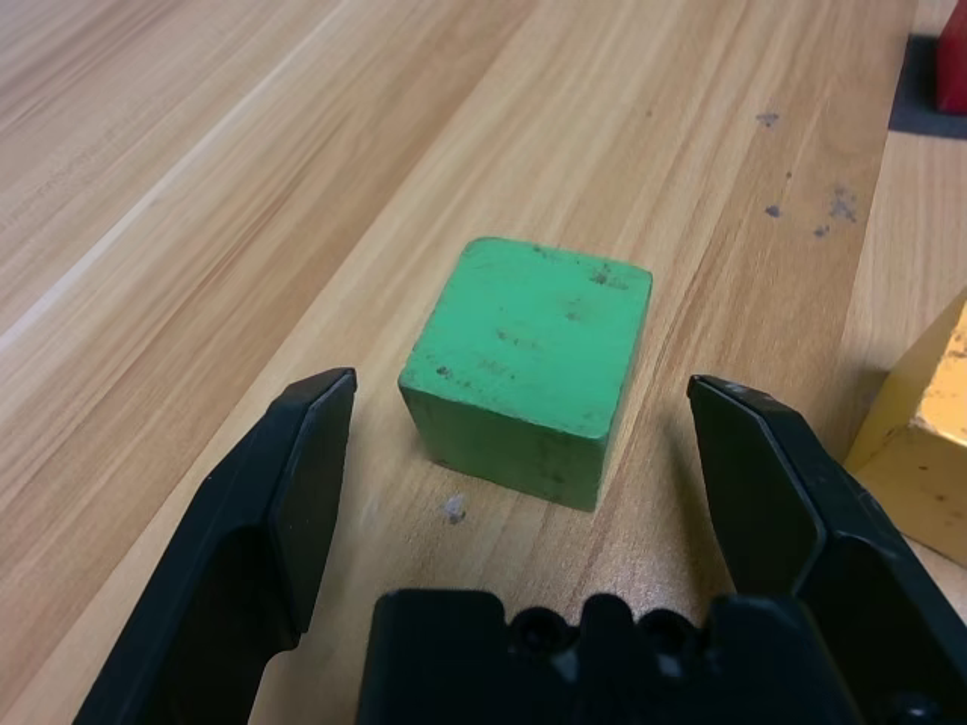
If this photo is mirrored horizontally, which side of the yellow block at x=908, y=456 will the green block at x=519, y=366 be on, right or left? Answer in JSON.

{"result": "right"}

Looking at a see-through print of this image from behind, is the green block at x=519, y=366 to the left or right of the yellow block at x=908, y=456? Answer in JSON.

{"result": "right"}

